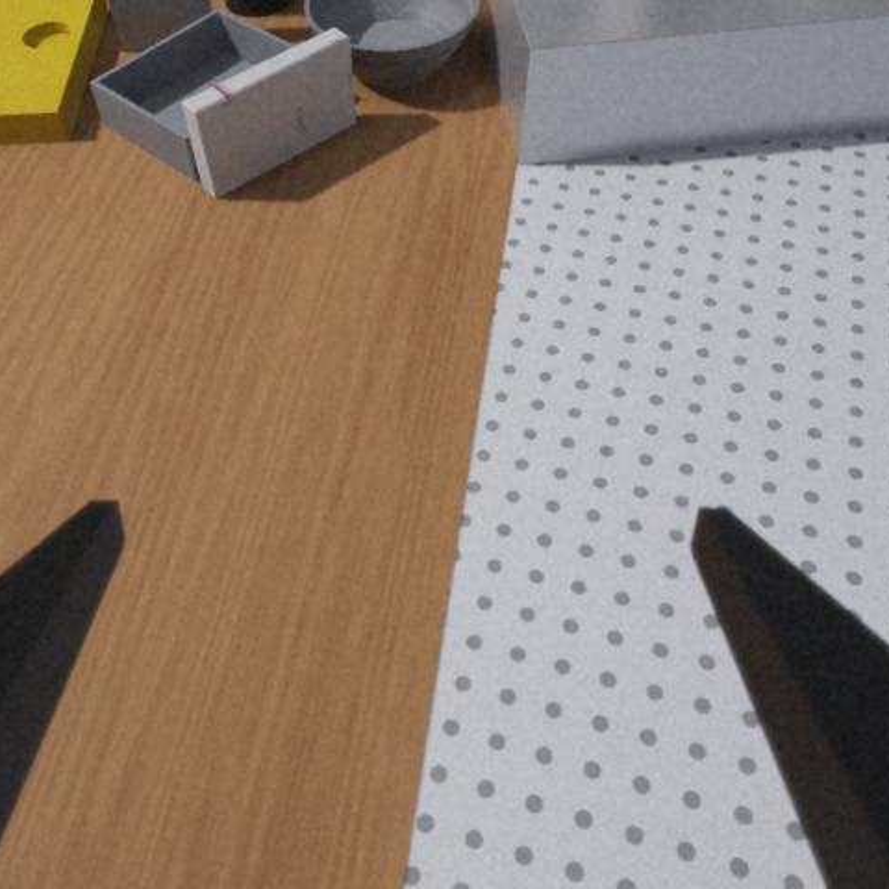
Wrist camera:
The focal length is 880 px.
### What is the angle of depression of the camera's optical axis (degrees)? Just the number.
55

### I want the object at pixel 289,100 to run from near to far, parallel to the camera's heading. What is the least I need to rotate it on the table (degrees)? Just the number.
46

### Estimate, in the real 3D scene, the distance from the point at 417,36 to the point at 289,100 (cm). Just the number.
10

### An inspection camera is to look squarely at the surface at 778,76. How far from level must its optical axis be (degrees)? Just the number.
0

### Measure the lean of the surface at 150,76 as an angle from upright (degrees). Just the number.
0

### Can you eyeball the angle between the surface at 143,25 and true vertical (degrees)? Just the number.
0

